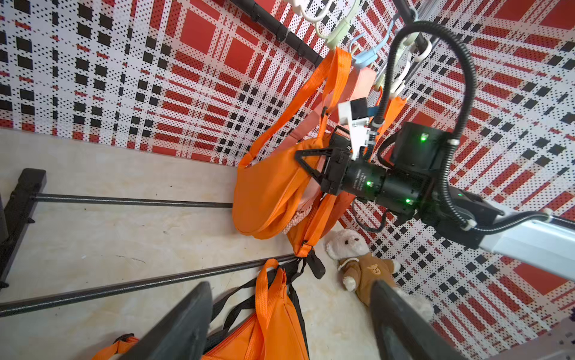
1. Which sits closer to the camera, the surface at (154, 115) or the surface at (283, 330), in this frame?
The surface at (283, 330) is the nearer one.
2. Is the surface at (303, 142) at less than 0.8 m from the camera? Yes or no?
yes
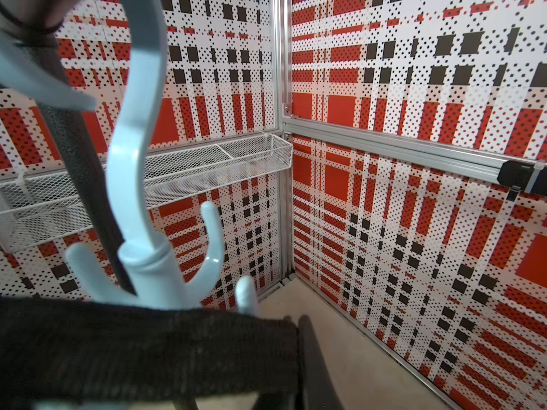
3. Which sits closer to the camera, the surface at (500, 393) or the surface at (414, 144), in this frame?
The surface at (414, 144) is the nearer one.
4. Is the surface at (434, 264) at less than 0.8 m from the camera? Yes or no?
yes
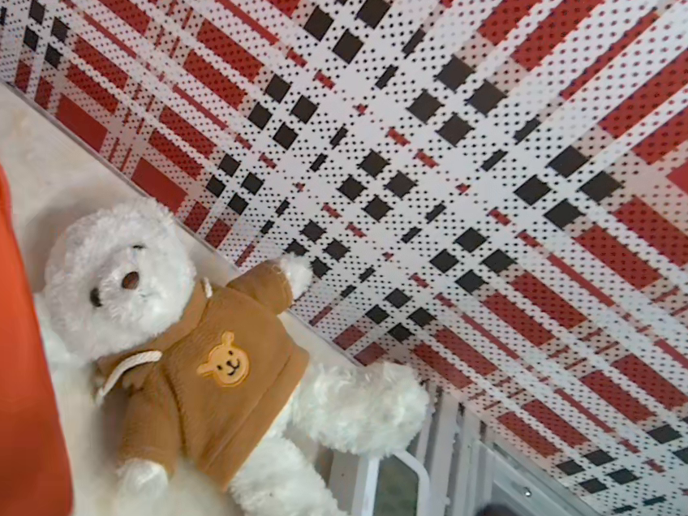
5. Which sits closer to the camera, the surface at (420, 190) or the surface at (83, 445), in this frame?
The surface at (83, 445) is the nearer one.
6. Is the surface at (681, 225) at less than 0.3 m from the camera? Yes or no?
no
